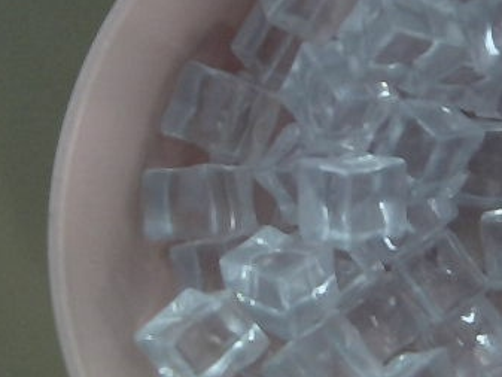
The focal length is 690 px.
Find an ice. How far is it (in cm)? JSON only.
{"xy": [347, 197], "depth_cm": 17.4}
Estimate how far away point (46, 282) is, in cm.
27.1
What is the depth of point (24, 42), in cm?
26.8
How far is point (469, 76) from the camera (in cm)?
17.5
